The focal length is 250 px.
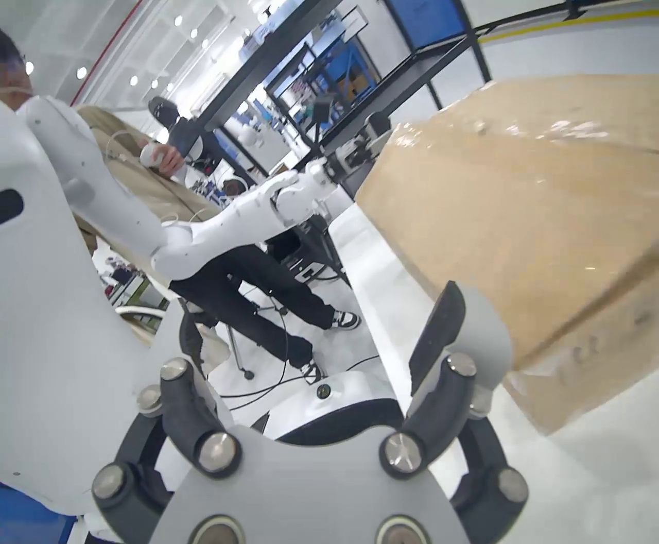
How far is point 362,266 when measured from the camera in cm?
52.3

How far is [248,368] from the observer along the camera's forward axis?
159.9cm

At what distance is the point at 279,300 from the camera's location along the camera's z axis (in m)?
1.185

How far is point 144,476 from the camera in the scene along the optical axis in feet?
0.229

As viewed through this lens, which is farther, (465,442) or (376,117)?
(376,117)

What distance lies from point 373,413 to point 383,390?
7.0cm

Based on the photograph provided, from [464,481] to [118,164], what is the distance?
1017 millimetres

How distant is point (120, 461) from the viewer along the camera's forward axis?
68 millimetres

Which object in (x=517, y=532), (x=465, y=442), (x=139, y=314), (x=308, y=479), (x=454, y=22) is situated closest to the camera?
(x=308, y=479)

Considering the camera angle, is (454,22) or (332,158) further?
(454,22)

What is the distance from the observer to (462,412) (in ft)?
0.218

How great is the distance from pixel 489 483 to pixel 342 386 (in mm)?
705

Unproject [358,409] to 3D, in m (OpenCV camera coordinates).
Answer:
(0.110, 0.346, 0.670)

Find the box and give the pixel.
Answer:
[515,205]

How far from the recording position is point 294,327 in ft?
5.100

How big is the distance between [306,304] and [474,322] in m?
1.154

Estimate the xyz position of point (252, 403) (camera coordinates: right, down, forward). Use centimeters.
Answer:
(-35.8, 68.0, 139.4)

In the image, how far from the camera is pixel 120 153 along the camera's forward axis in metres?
0.748
